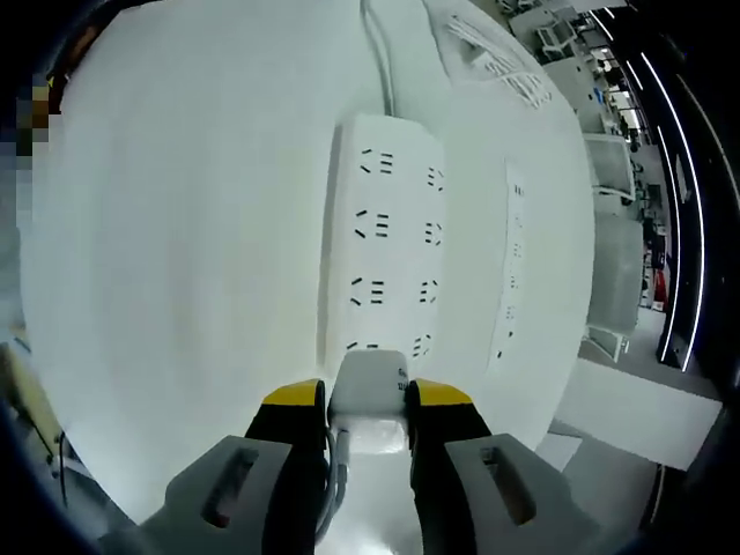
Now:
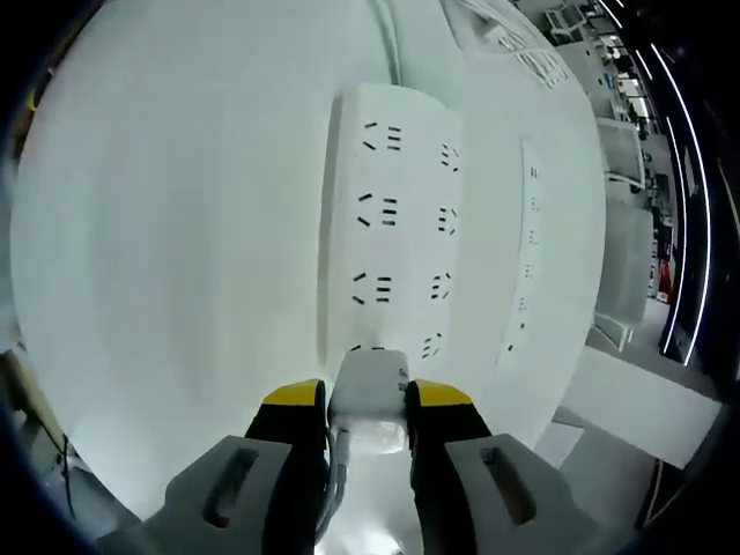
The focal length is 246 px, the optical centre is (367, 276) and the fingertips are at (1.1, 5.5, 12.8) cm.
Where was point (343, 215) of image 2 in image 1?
[343, 228]
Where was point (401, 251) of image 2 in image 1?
[393, 259]
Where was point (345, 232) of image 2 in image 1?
[344, 243]
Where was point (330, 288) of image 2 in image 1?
[330, 292]
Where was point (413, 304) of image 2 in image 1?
[403, 307]
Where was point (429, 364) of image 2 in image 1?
[419, 363]
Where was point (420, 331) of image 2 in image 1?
[410, 332]
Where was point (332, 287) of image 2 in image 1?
[332, 291]
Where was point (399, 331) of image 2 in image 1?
[391, 331]
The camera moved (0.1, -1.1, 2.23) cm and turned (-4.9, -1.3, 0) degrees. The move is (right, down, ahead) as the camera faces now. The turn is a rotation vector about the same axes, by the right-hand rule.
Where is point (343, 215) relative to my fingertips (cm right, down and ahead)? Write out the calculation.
Match in image 1: (343, 228)
Lens distortion: small
With the camera's turn undone = (343, 228) rotated by (4.9, 1.3, 0) degrees = (348, 206)
Shift in y = 206 − 215 = -9 px, too small to triangulate
Estimated depth ≈ 13.6 cm
Right of the camera = (x − centre x) × depth ÷ focal length = (343 − 367) × 13.6 ÷ 246 = -1.3 cm
Down from the camera = (y − centre y) × depth ÷ focal length = (215 − 276) × 13.6 ÷ 246 = -3.4 cm
From the fingertips = (right, down, depth) − fingertips = (-1.3, -3.4, 13.6) − (1.1, 5.5, 12.8) = (-2.4, -8.9, 0.8) cm
Is that point where the fingertips would close? no
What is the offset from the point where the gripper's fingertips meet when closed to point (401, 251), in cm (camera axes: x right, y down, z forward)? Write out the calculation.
Match in image 1: (393, 259)
Lens distortion: small
With the camera's turn undone = (393, 259) rotated by (4.9, 1.3, 0) degrees = (399, 238)
Shift in y = 238 − 251 = -13 px
Pixels from centre = 238 − 276 = -38 px
Depth = (focal length × move down − pixels from centre × move ahead) ÷ shift = (246 × (-1.1) − (-38) × 2.23) ÷ (-13) = (-270.6 − (-84.74)) ÷ (-13) = -185.86 ÷ (-13) = 14.3 cm
Right of the camera = (x − centre x) × depth ÷ focal length = (401 − 367) × 14.3 ÷ 246 = 2.0 cm
Down from the camera = (y − centre y) × depth ÷ focal length = (251 − 276) × 14.3 ÷ 246 = -1.5 cm
From the fingertips = (right, down, depth) − fingertips = (2.0, -1.5, 14.3) − (1.1, 5.5, 12.8) = (0.9, -7.0, 1.5) cm
Is that point where the fingertips would close? no
